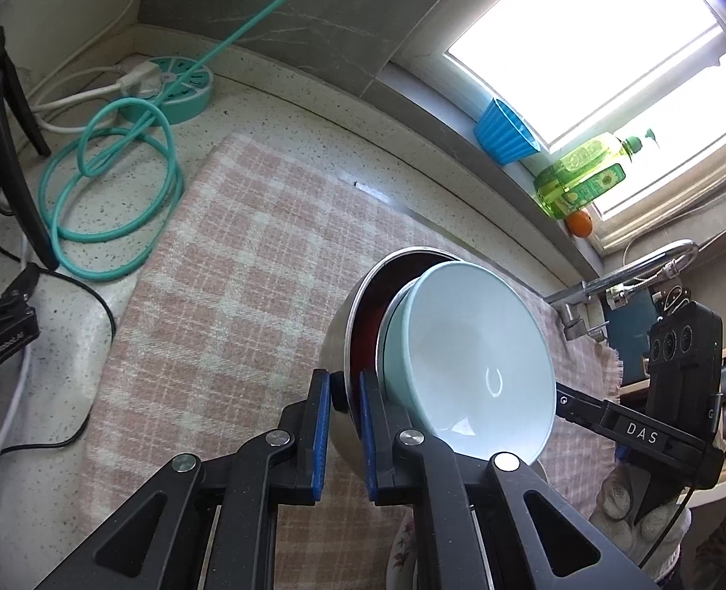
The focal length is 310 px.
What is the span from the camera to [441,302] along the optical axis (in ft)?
0.505

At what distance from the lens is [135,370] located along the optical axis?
0.469ft

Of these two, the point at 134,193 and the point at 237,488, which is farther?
the point at 134,193

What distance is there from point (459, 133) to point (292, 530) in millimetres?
491

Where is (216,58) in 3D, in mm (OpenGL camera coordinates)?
(-184, 308, -276)

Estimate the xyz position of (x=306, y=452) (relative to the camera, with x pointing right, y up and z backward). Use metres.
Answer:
(-0.014, -0.041, -0.071)

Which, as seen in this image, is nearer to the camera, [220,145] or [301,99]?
[220,145]

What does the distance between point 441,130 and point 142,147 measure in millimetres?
376

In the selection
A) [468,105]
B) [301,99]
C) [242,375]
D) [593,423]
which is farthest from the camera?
[468,105]

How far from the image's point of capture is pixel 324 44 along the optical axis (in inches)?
11.07

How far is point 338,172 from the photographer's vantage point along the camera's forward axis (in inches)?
13.48

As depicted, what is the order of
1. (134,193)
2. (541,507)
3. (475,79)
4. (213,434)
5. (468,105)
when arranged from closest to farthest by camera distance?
(541,507) < (213,434) < (134,193) < (475,79) < (468,105)

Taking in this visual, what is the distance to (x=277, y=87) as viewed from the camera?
325 mm

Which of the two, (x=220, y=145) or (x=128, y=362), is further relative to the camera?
(x=220, y=145)

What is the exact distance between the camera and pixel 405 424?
0.286ft

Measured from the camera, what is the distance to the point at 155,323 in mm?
158

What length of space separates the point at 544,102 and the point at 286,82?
1.503 ft

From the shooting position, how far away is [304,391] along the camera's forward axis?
0.200 metres

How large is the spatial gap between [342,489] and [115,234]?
259mm

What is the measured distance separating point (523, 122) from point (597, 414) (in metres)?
0.497

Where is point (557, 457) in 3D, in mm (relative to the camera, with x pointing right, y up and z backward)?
(299, -244, -350)

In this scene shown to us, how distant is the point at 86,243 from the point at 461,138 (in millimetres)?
464

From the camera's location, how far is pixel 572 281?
62.6 centimetres
